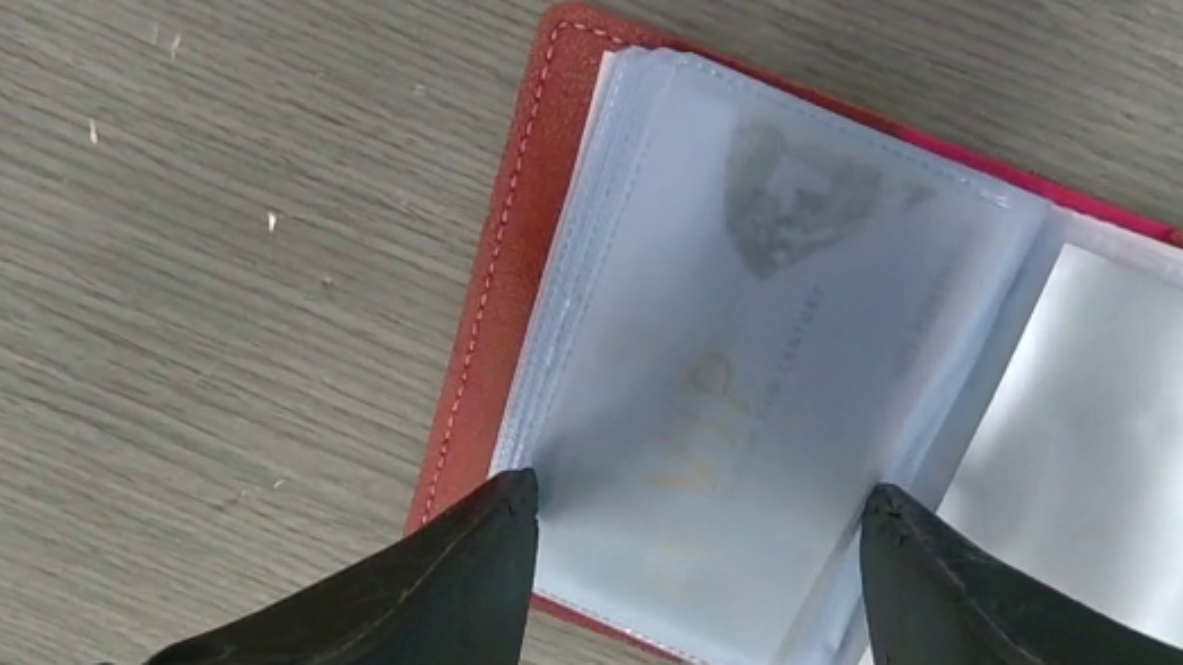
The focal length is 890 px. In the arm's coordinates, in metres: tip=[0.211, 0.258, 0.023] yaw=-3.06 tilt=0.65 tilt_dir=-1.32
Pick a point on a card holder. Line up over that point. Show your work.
Card holder: at (754, 374)
Spot straight below the gripper: (696, 498)
Gap right in the image ≈ 0.010 m
Gap up in the image ≈ 0.022 m
Image right, in the arm's axes = (cos(yaw), sin(yaw)) = (cos(-3.06), sin(-3.06)) = (-0.997, -0.082)
Image up, in the arm's axes = (-sin(yaw), cos(yaw)) = (0.082, -0.997)
Move = gap right * image right + gap up * image up = 0.010 * (-0.997, -0.082) + 0.022 * (0.082, -0.997) = (-0.008, -0.023) m
Target = tip + move = (0.211, 0.258) + (-0.008, -0.023) = (0.203, 0.235) m
Distance to move = sqrt((-0.008)^2 + (-0.023)^2) = 0.024 m
Lined up before moving (within 0.02 m)? 0.024 >= 0.02, so no
